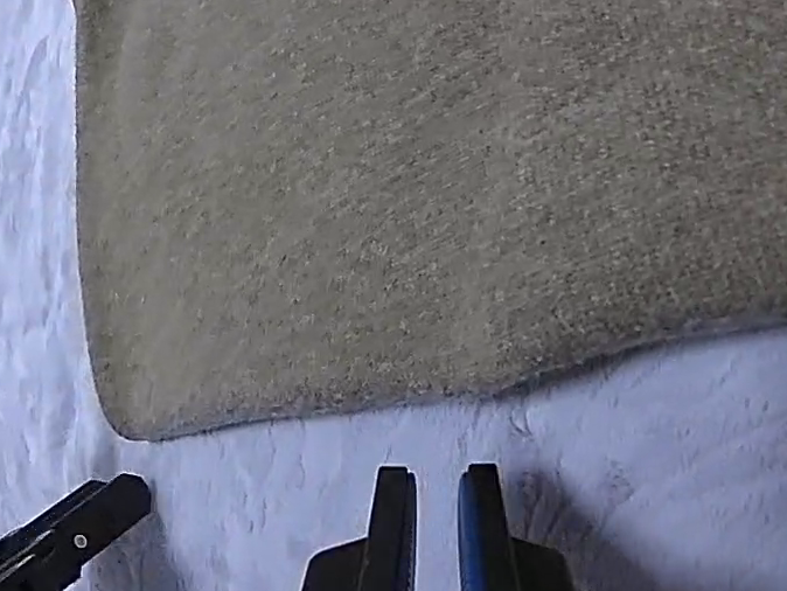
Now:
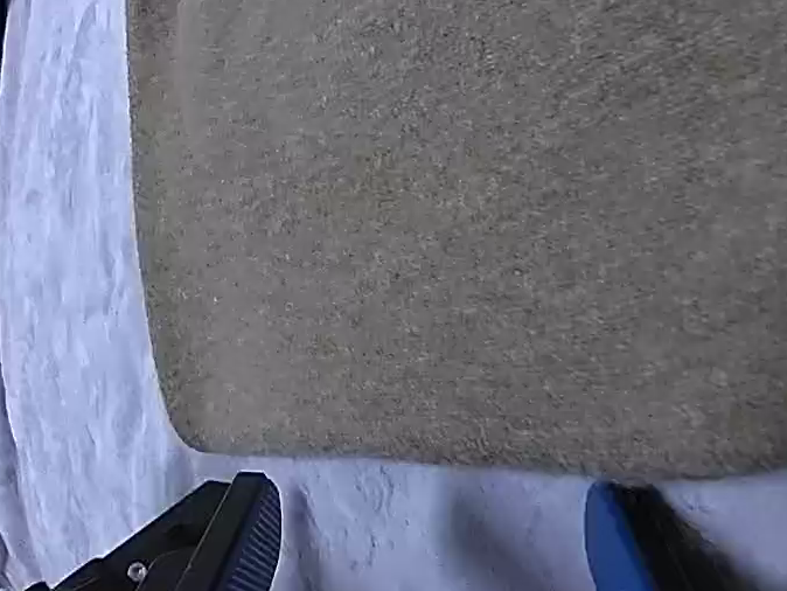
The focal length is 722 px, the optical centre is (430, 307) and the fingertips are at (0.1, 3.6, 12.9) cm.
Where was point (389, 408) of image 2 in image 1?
[279, 364]
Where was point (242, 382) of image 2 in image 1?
[162, 368]
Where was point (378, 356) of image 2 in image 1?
[270, 324]
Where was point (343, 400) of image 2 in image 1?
[244, 364]
